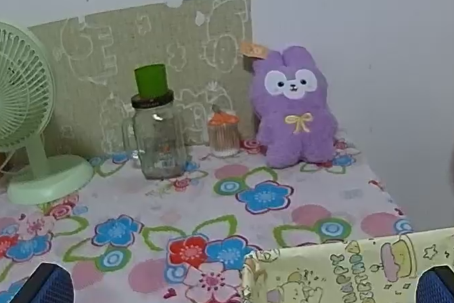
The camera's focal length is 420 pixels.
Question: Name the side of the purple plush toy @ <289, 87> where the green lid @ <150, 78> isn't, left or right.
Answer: Right.

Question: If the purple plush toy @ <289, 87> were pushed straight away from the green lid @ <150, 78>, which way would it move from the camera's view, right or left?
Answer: Right.

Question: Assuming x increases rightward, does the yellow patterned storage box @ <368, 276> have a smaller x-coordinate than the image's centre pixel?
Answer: No.

